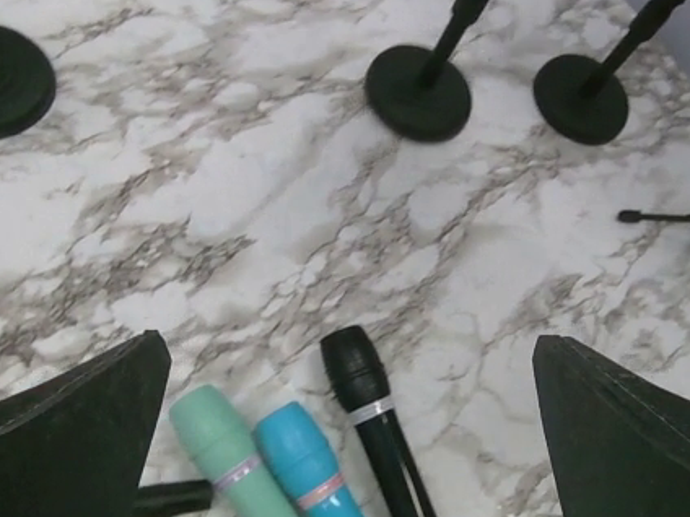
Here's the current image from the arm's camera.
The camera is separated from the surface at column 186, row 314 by 50.9 centimeters.
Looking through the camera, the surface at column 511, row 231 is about 60.0 centimeters away.
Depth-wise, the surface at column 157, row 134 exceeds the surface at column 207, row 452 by 13.0 centimeters.
